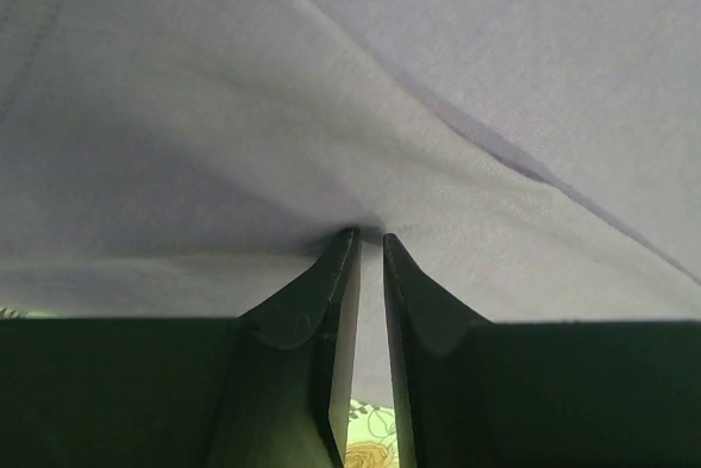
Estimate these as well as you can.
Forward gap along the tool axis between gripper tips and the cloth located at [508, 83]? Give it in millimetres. About 29mm.
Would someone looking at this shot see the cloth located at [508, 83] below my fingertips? No.
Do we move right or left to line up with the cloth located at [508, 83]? Right, as far as I can tell.
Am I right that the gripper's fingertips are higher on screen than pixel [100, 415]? Yes.
